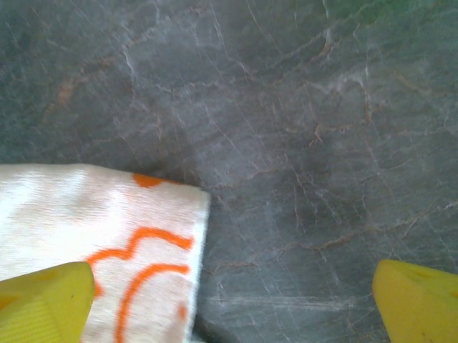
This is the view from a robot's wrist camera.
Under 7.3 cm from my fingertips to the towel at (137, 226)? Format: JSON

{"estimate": false}

